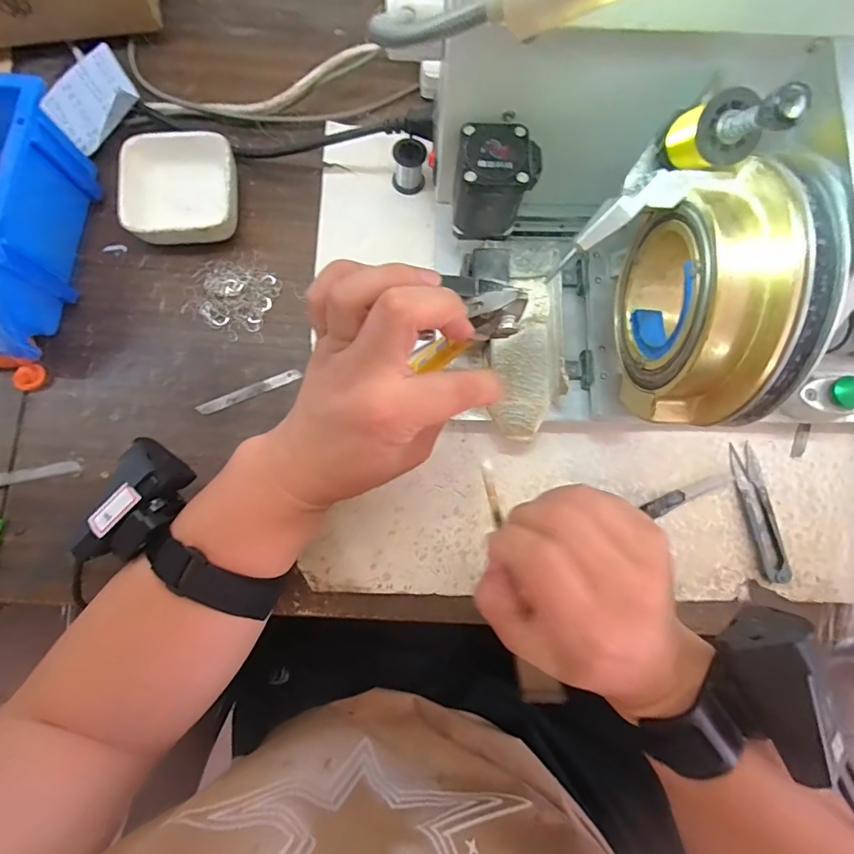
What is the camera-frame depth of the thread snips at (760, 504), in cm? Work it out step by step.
Opposite edges: (743, 444), (782, 583)
True size parallel to the image plane ≈ 11.0 cm
Apparent size = √((782 - 743)² + (583 - 444)²) = 144 px
Focal length ≈ 480 px
Distance = focal length · true size / apparent size = 480 · 11.0 / 144 = 36.7 cm
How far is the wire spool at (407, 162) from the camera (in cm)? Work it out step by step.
Opposite edges: (409, 137), (409, 195)
True size parallel to the image plane ≈ 4.7 cm
Apparent size = 195 - 137 = 58 px
Distance = focal length · true size / apparent size = 480 · 4.7 / 58 = 38.9 cm
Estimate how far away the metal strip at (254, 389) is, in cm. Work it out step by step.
Opposite edges: (198, 412), (301, 372)
True size parallel to the image plane ≈ 8.6 cm
Apparent size = √((301 - 198)² + (412 - 372)²) = 110 px
Distance = focal length · true size / apparent size = 480 · 8.6 / 110 = 37.5 cm
